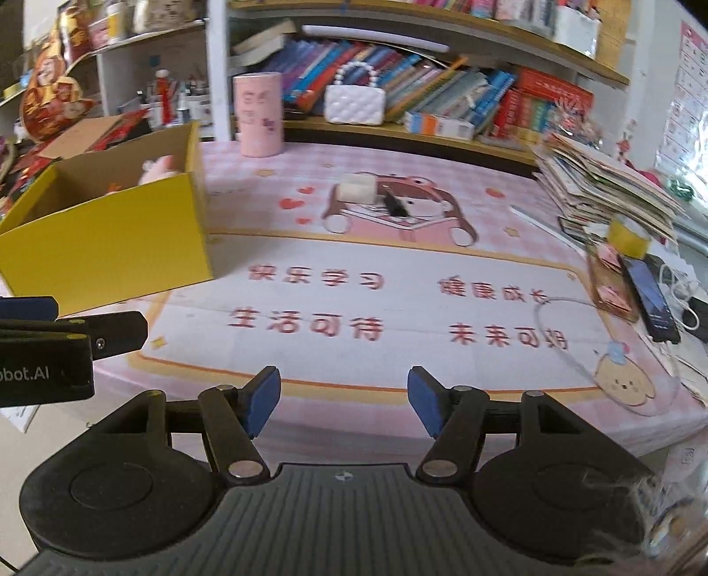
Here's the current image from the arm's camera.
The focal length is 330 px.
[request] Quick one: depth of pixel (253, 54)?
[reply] roughly 561 millimetres
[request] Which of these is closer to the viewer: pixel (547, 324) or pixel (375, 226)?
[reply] pixel (547, 324)
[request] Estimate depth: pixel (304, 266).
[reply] roughly 346 millimetres
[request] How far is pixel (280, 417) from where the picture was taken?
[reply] roughly 223 millimetres
